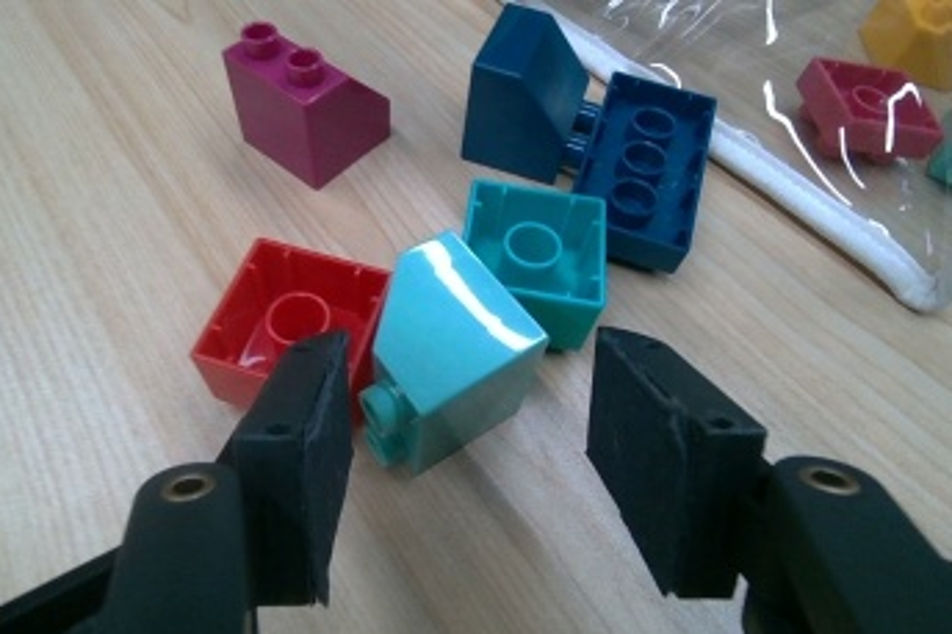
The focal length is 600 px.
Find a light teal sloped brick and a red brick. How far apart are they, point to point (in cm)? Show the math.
Light teal sloped brick: pixel (446, 350), depth ≈ 10.8 cm
Red brick: pixel (283, 317), depth ≈ 12.5 cm
Gap in the image plane ≈ 3.4 cm
Depth gap = 12.5 − 10.8 = 1.7 cm
Distance = √(gap in the image plane² + depth gap²) = √(3.4² + 1.7²) = 3.8 cm
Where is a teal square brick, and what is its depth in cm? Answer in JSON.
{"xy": [535, 256], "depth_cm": 14.0}
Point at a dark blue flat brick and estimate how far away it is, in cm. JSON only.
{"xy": [646, 167], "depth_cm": 16.8}
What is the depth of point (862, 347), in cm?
15.0
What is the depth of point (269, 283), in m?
0.133
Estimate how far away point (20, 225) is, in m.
0.158
